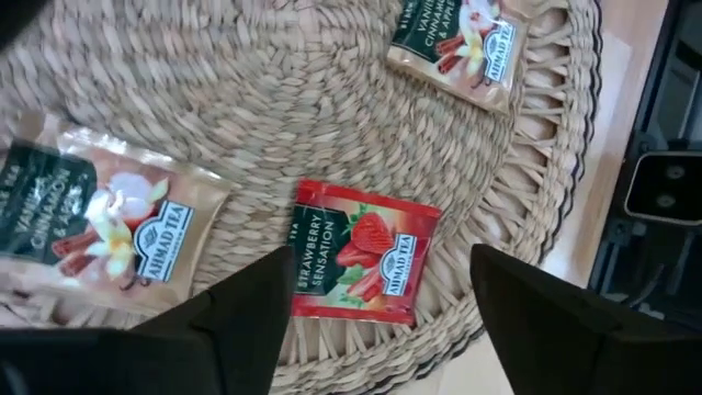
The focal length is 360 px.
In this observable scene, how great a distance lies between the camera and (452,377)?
20.6 centimetres

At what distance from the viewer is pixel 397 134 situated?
0.583 feet

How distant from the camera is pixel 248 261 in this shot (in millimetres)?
161

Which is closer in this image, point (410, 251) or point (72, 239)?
point (72, 239)

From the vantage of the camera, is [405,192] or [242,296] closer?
[242,296]

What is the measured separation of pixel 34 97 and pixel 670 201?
32.0 centimetres

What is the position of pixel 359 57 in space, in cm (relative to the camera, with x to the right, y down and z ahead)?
(0.3, -6.6, 16.5)

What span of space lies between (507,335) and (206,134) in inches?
5.15

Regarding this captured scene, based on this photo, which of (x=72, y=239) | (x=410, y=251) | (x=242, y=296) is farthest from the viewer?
(x=410, y=251)

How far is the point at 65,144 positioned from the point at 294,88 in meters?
0.09

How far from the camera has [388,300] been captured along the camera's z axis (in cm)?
18.1

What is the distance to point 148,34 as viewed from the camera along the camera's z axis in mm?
137

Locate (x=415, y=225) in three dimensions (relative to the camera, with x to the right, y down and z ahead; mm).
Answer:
(31, 13, 181)

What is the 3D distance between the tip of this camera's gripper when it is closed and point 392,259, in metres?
0.07

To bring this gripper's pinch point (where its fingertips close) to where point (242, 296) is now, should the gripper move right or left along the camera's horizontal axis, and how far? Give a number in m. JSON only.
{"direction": "left", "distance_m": 0.033}

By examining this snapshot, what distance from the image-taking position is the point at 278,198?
16.0 cm

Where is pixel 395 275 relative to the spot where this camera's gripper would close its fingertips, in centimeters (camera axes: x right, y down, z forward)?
(1.1, 1.9, 7.0)

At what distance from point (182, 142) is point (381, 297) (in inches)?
4.58

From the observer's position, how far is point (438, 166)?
187 millimetres

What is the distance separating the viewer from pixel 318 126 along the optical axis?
16.3 cm

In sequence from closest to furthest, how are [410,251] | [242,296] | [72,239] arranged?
[242,296], [72,239], [410,251]

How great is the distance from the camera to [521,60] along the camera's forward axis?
0.20 m

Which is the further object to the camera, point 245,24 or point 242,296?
point 245,24

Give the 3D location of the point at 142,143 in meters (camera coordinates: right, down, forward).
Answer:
(-0.085, -0.023, 0.141)

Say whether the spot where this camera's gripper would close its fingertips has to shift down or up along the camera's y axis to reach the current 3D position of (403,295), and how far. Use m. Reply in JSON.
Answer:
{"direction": "down", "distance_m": 0.030}

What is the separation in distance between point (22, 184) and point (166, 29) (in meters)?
0.08

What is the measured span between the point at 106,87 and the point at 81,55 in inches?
0.52
